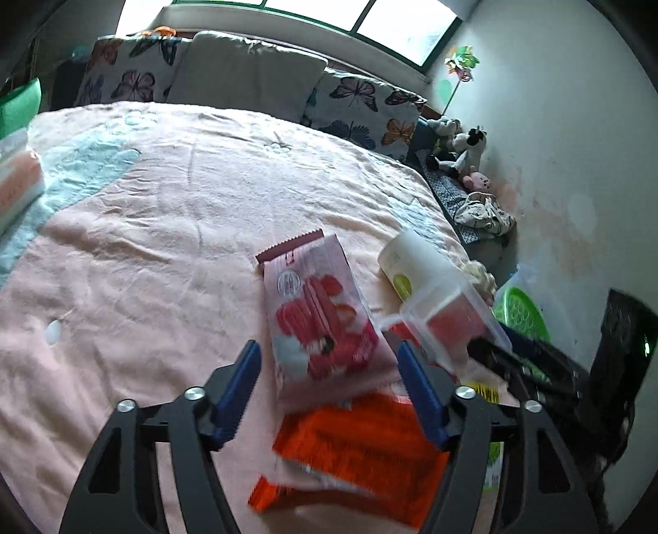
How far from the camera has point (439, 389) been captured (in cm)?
7.6

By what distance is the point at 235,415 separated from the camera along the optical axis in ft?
0.231

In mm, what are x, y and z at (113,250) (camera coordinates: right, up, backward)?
(-179, 25, -155)

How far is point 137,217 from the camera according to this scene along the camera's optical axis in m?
0.181

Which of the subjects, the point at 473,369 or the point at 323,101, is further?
the point at 323,101

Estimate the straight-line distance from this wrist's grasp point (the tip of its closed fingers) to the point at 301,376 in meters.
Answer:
0.032

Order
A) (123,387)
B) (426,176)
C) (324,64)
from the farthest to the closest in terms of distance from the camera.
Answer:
1. (426,176)
2. (324,64)
3. (123,387)

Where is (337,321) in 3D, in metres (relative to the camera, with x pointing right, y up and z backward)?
(0.005, -0.025, -0.153)

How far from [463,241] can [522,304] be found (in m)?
0.623

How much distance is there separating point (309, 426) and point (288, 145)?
14.85 inches

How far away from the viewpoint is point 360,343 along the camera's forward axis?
0.474 feet

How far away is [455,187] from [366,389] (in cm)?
123.1

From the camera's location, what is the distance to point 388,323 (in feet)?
0.601

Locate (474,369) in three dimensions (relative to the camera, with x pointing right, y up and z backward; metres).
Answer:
(0.130, -0.080, -0.187)

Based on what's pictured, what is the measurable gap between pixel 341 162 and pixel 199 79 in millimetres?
829

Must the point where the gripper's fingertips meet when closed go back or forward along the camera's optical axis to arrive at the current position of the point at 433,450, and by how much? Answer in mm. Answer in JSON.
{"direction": "back", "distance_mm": 25}

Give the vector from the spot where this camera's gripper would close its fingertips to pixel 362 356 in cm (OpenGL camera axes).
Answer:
(2.0, -1.0, -1.1)

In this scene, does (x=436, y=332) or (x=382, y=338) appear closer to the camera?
(x=382, y=338)

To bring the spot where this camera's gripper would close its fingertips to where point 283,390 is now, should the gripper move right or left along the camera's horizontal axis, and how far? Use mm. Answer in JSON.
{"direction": "left", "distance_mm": 27}

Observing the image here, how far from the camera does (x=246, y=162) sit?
0.944ft

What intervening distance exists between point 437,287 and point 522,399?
123 mm

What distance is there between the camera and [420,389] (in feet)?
0.268

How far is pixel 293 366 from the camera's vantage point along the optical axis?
148 millimetres

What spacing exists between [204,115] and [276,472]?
0.480 meters

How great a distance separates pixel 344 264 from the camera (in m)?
0.172

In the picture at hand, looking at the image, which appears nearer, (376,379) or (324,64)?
(376,379)

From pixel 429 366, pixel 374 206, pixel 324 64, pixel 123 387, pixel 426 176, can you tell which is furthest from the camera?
pixel 426 176
